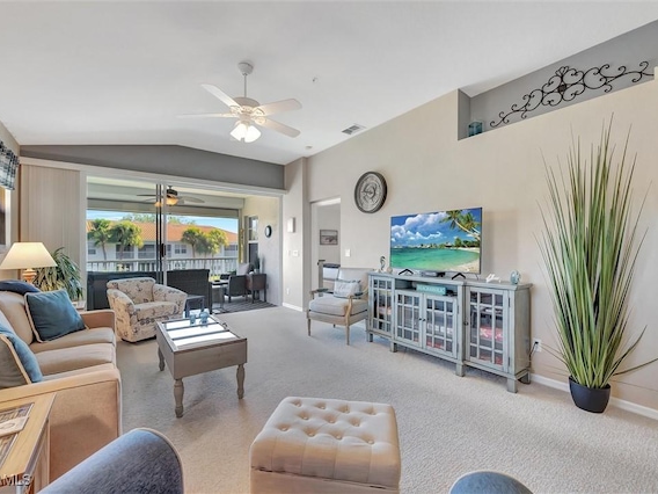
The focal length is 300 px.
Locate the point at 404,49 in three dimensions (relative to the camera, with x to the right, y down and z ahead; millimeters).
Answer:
(666, -1747, 2709)

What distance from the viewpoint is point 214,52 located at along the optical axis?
2.57 metres

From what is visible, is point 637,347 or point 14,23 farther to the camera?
point 637,347

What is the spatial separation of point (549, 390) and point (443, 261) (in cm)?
148

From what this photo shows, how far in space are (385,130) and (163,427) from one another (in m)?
4.29

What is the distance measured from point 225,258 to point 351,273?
4.03m

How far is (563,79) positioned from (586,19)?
630mm

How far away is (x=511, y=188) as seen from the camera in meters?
3.19

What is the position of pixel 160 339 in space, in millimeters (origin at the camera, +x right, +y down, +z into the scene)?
(-1559, 850, 2767)

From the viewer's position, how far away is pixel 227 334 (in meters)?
2.69

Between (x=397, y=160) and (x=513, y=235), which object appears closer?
(x=513, y=235)

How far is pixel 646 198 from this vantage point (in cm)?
242

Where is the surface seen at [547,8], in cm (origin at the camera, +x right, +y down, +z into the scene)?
(166, -181, 236)

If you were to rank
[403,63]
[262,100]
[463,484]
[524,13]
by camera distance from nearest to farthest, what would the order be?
[463,484] < [524,13] < [403,63] < [262,100]

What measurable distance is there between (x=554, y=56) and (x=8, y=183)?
5.88 meters

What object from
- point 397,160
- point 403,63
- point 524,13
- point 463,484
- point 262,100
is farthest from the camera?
point 397,160

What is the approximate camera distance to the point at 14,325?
225 cm

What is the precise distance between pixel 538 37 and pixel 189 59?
3.05 meters

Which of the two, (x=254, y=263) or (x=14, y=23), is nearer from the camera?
(x=14, y=23)

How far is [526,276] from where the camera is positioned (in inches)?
120

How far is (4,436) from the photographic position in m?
0.97

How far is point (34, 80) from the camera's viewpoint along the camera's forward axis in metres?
2.55

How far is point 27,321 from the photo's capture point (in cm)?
241
